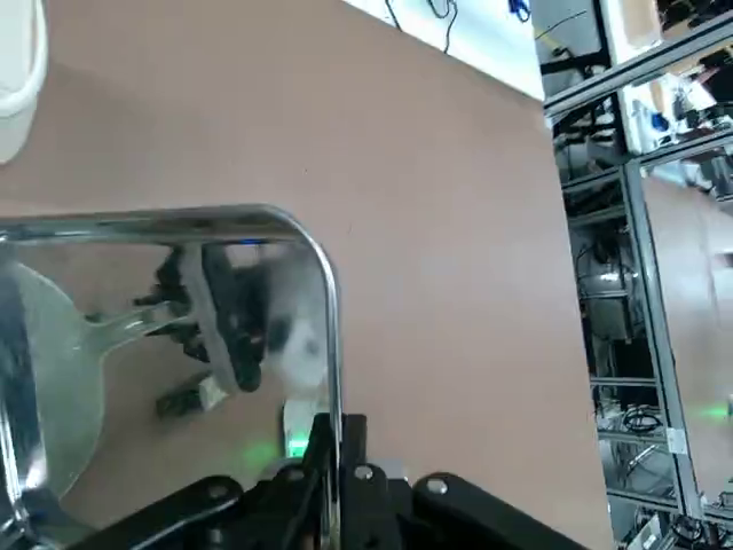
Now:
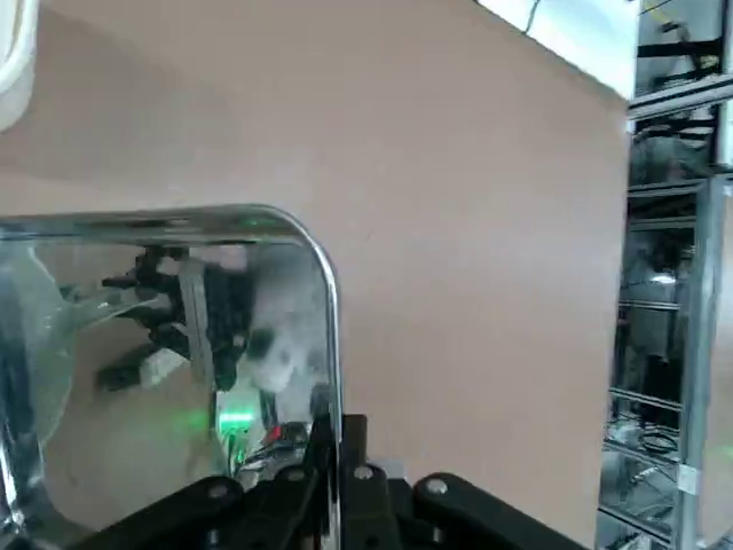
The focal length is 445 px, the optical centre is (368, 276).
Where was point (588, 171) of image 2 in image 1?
[523, 163]
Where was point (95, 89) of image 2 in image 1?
[84, 124]
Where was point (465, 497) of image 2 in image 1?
on the gripper
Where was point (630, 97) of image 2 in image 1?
[543, 99]
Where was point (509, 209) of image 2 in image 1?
[464, 202]
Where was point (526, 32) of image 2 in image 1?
[446, 51]
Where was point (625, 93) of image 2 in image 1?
[538, 96]
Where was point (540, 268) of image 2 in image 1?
[502, 253]
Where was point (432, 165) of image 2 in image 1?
[390, 169]
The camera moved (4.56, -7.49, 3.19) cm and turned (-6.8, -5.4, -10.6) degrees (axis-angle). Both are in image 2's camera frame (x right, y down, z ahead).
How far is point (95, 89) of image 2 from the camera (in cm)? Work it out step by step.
In image 1: (84, 124)
Lens distortion: small
Corrected for the turn = (84, 124) rotated by (6.8, 5.4, 10.6) degrees = (163, 25)
Parallax in x = 163 - 95 = 68 px
Pixels from centre = 163 - 368 = -205 px
Depth = (focal length * move right - pixels from centre * move ahead) / parallax = (445 * 4.56 - (-205) * 3.19) / 68 = (2029.2 - (-653.95)) / 68 = 2683.15 / 68 = 39.5 cm
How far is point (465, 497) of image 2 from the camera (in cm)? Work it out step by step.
In image 1: it moves with the camera, so can't triangulate
Depth ≈ 9.8 cm
